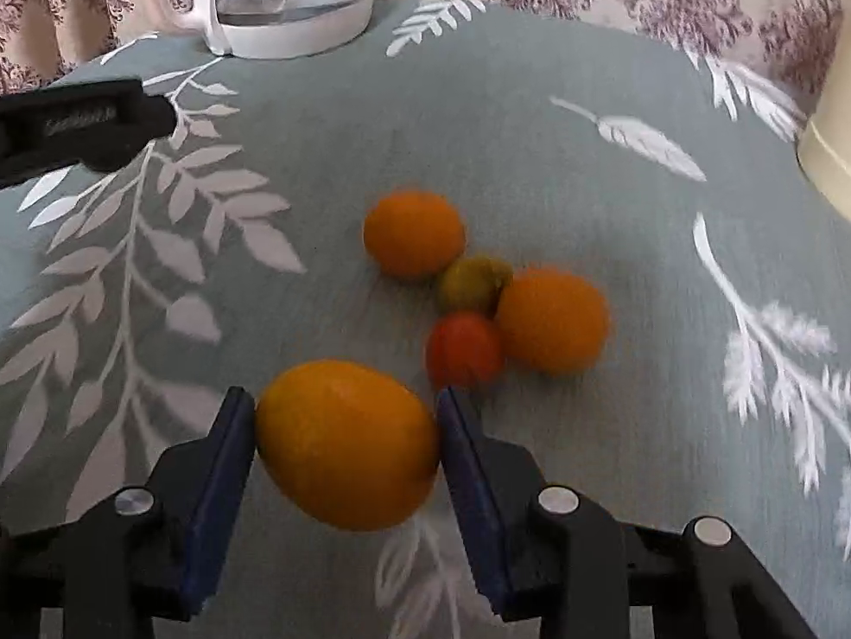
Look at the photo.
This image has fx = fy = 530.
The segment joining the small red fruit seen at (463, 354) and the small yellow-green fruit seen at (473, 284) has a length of 1.2 inches.
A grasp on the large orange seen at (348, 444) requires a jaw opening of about 1.7 inches.
